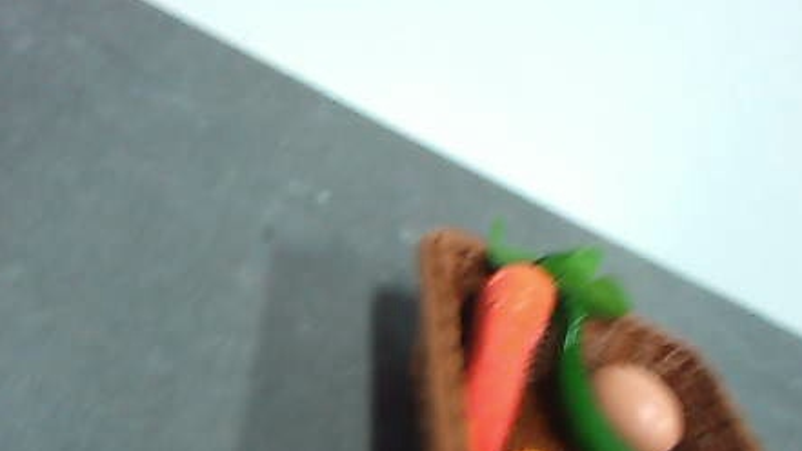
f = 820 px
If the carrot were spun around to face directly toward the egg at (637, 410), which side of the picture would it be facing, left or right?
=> right
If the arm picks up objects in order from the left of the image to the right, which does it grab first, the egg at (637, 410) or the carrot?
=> the carrot
